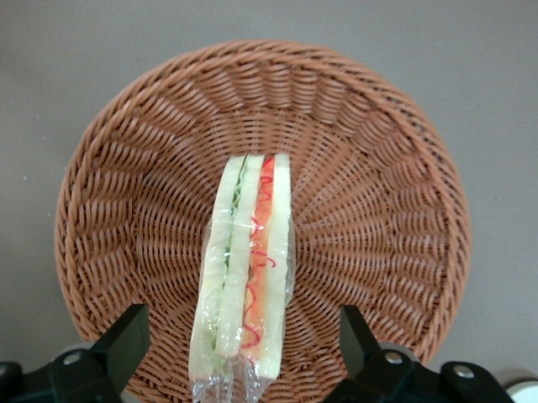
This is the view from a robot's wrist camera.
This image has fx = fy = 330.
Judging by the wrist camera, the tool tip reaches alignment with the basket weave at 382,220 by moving up.
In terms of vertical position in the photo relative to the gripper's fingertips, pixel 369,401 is further down.
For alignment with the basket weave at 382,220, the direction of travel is right.
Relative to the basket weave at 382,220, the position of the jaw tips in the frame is lower.
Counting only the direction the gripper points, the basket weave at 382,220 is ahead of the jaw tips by 110 millimeters.
